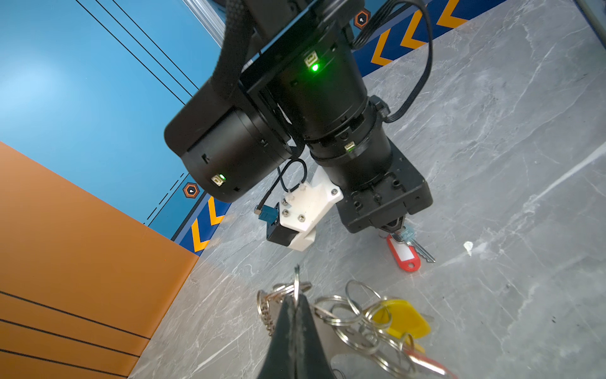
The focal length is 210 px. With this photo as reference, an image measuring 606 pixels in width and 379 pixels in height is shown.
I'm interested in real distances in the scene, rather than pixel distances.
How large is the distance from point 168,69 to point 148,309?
0.615 meters

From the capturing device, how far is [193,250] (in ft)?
2.014

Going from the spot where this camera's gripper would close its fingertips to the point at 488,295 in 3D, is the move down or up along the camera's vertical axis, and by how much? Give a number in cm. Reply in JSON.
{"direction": "down", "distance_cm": 3.4}

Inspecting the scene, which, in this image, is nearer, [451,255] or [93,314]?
[451,255]

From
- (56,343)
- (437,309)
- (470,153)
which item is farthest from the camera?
(56,343)

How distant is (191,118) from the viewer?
0.124 meters

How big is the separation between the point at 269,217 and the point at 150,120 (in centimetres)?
56.0

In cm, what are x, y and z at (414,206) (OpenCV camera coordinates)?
(8.8, 1.5, 15.6)

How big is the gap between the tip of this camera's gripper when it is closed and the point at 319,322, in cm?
2.7

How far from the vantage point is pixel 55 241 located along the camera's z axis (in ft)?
1.430

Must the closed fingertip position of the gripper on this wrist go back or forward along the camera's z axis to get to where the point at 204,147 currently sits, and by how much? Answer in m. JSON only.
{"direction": "forward", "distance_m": 0.036}

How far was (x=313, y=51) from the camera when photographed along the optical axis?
11.3 cm

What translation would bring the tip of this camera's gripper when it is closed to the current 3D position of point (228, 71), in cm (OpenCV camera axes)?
(-3.2, -10.3, 1.1)

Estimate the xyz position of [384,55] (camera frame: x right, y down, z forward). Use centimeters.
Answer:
(24.8, -33.8, 58.9)

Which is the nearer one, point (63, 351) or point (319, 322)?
point (319, 322)

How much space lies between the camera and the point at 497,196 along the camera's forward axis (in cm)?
21.2

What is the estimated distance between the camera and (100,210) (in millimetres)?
489

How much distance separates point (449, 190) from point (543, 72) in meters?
0.182

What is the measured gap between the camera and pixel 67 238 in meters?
0.448

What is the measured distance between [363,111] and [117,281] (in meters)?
0.631

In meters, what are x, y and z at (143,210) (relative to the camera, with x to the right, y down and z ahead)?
(-0.388, 0.060, 0.545)

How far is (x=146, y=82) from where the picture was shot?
0.581m

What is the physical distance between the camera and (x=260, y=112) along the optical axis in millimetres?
124

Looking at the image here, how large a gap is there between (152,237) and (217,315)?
298mm

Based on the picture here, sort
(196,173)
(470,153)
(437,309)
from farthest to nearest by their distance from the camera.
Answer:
1. (470,153)
2. (437,309)
3. (196,173)

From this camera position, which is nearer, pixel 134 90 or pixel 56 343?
pixel 56 343

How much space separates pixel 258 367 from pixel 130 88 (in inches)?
25.94
